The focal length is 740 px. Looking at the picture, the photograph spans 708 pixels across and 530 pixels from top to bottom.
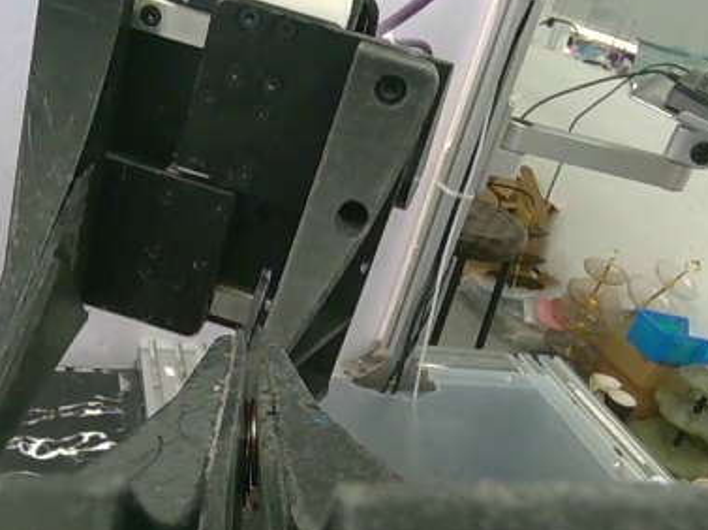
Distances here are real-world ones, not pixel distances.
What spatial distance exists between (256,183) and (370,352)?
27.24 inches

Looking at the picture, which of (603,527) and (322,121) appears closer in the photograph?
(603,527)

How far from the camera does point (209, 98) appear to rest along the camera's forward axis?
19.3 cm

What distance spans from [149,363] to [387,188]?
643 millimetres

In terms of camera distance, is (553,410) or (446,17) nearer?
(446,17)

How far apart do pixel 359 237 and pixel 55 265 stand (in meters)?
0.07

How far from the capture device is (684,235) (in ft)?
8.49

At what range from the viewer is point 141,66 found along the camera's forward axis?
196 mm

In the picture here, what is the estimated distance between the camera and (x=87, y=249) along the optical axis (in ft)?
0.64

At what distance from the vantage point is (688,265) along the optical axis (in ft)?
8.39

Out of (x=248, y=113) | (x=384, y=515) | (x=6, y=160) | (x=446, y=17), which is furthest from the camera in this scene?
(x=446, y=17)

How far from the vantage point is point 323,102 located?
0.634ft

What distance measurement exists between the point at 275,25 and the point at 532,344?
2609 millimetres

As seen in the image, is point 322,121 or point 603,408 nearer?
point 322,121

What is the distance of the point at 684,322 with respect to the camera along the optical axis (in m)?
2.49

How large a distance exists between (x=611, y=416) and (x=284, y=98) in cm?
86.8

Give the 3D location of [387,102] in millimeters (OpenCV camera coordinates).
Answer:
(8, -40, 184)

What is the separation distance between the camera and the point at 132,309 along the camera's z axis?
0.21 m

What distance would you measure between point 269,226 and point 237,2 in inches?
2.35

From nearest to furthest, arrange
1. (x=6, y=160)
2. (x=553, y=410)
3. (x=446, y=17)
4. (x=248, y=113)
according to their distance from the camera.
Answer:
1. (x=248, y=113)
2. (x=6, y=160)
3. (x=446, y=17)
4. (x=553, y=410)

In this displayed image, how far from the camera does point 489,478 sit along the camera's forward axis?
0.78 m

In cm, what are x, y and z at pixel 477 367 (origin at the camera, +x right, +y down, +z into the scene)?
(15.4, 13.0, 96.9)

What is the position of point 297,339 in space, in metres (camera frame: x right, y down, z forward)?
(-0.014, 0.018, 0.175)
